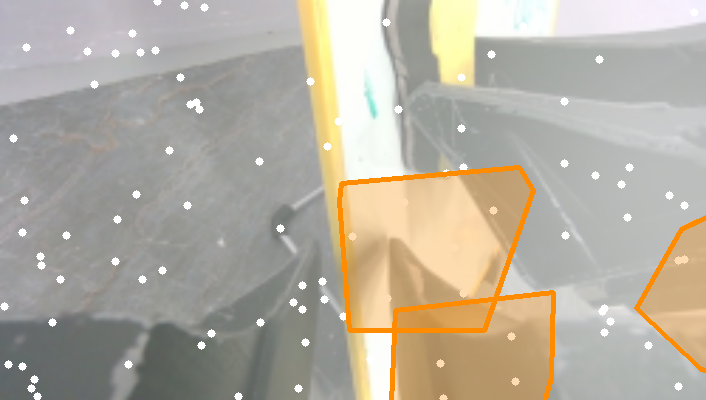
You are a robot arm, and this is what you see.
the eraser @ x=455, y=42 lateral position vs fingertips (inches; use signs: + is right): +1.4
